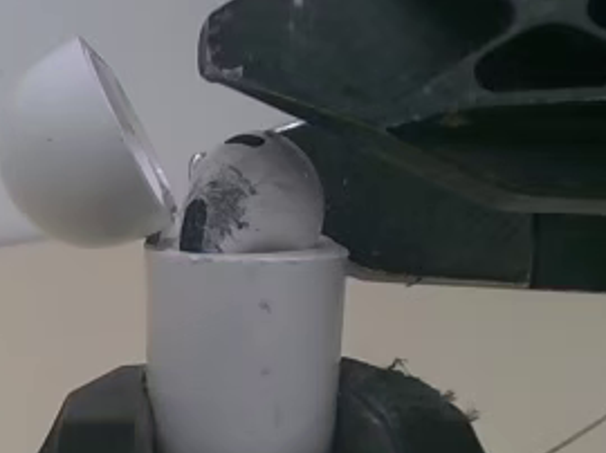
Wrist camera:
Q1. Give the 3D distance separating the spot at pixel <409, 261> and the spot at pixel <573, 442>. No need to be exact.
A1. 33 cm

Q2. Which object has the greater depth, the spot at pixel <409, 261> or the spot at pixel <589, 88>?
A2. the spot at pixel <409, 261>

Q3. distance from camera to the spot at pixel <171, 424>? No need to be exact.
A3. 8 cm

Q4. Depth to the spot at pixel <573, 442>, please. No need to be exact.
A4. 41 cm

